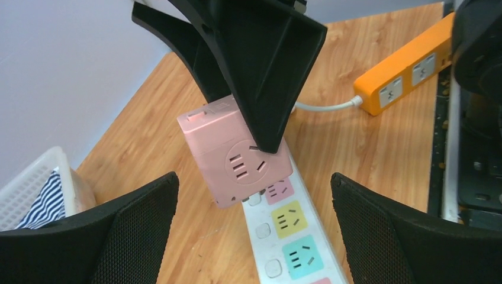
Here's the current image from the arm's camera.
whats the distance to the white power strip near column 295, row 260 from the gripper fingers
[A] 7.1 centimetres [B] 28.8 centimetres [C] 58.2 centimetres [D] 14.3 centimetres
D
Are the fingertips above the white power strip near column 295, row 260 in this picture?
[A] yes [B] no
A
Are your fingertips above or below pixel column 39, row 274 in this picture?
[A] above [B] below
A
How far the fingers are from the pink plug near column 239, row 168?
1.8 centimetres
